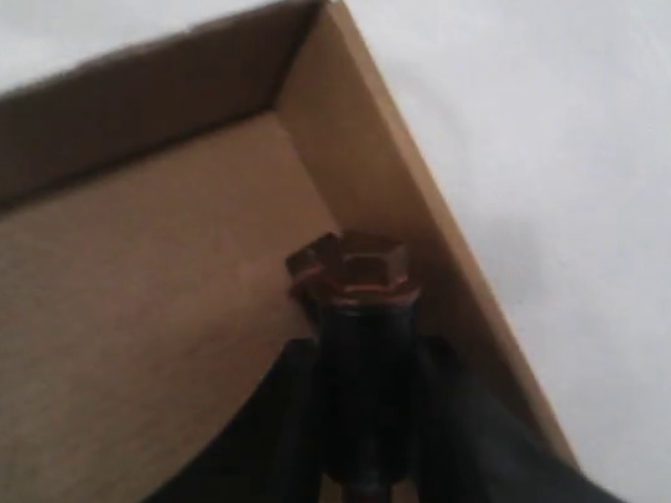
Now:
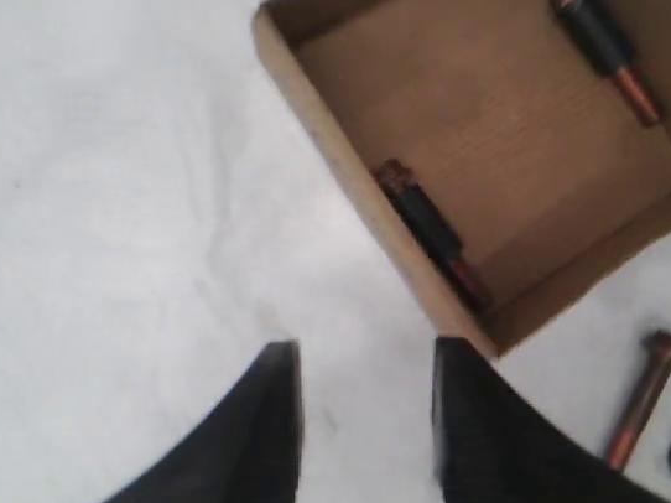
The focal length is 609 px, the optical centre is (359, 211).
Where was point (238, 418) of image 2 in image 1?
on the gripper
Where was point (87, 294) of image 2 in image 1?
out of view
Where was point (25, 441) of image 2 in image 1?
out of view
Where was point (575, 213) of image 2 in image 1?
out of view
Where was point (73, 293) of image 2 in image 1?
out of view
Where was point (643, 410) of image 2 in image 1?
out of view
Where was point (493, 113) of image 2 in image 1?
out of view
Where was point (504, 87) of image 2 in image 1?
out of view
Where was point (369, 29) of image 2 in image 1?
out of view
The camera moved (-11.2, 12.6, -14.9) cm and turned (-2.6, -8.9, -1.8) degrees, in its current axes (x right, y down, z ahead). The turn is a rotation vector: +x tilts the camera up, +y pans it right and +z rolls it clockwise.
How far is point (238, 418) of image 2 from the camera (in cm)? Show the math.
Match in image 1: it moves with the camera, so can't triangulate
Depth ≈ 8.6 cm
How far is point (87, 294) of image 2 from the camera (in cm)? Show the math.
Match in image 1: out of view, so can't triangulate
Depth ≈ 25.9 cm
